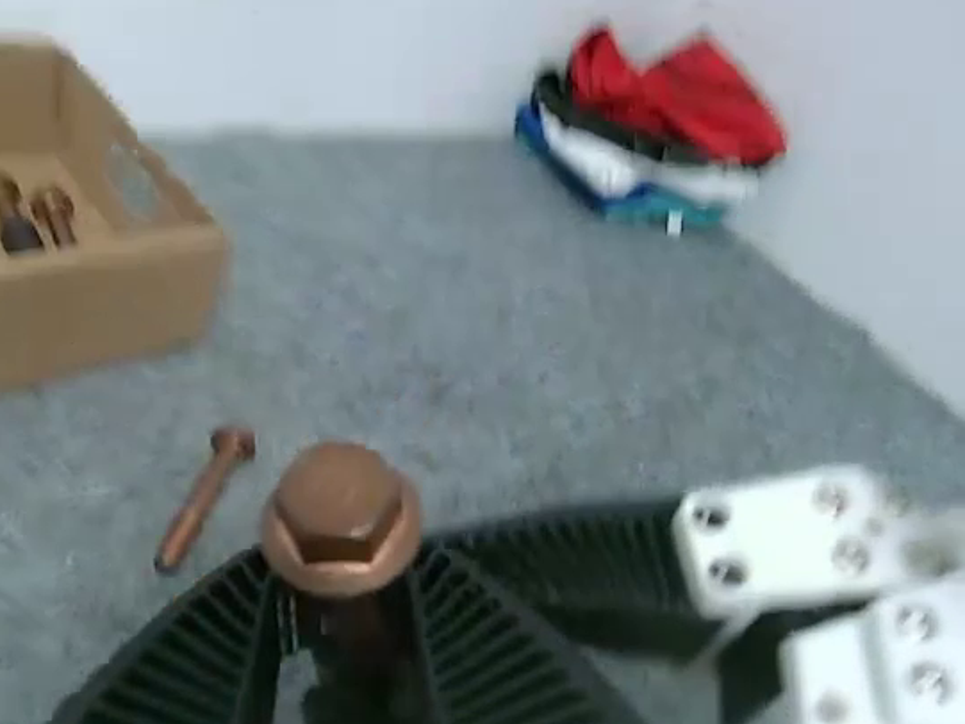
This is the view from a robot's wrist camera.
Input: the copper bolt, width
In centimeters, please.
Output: 2.2 cm.
